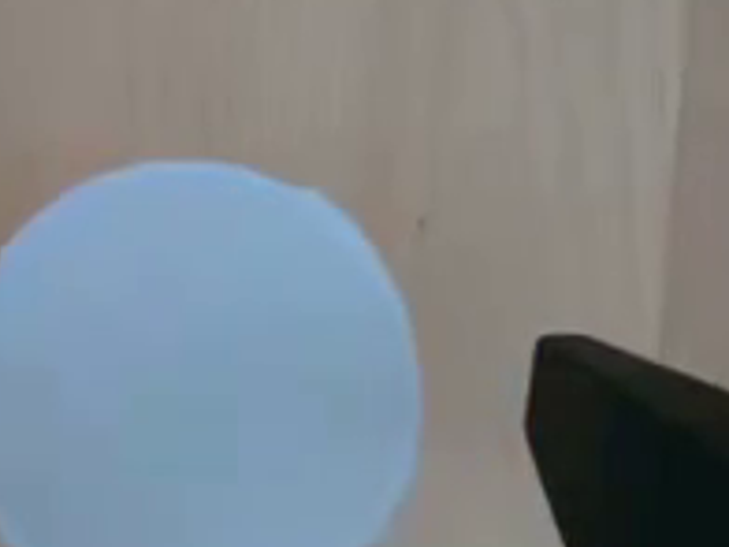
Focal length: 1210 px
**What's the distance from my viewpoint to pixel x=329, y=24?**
7.2 inches

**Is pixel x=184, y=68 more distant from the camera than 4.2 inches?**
Yes

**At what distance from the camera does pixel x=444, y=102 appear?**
7.3 inches

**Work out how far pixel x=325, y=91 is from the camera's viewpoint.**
7.2 inches

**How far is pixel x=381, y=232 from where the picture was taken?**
7.3 inches

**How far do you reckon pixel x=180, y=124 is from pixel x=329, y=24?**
1.1 inches

